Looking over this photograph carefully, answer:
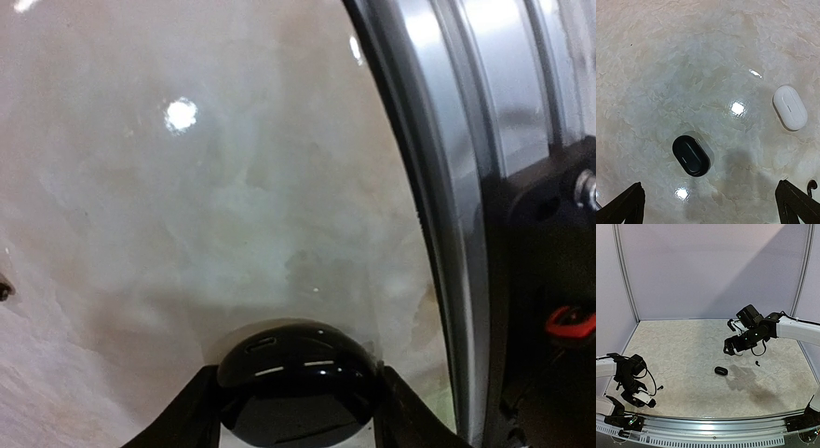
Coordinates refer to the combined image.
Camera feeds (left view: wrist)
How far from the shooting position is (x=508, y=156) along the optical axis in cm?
7.4

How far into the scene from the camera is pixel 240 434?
82 millimetres

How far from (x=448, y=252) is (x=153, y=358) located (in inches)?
3.84

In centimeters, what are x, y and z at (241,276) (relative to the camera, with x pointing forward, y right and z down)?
(8.1, -1.4, 1.5)

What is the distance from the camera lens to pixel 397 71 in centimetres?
6.6

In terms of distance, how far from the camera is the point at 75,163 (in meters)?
0.066

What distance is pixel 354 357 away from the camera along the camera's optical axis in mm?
80

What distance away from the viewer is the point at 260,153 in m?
0.070

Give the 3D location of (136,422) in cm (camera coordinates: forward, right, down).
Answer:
(10.4, -6.7, 8.5)

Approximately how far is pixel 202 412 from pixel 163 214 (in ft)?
0.183

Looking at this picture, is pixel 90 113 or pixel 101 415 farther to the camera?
pixel 101 415

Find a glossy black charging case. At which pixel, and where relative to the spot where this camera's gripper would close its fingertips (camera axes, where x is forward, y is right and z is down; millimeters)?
(296,401), offset (-16, 0, -3)

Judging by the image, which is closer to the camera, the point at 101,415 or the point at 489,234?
the point at 489,234

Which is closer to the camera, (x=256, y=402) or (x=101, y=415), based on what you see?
(x=256, y=402)

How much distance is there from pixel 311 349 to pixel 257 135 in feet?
0.179

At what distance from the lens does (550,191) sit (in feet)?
0.219

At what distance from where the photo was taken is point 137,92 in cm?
6.2

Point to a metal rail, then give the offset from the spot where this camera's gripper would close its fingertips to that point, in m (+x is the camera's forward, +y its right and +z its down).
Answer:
(466, 233), offset (-0.011, 0.048, -0.049)

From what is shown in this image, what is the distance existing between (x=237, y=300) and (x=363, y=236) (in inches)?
1.48
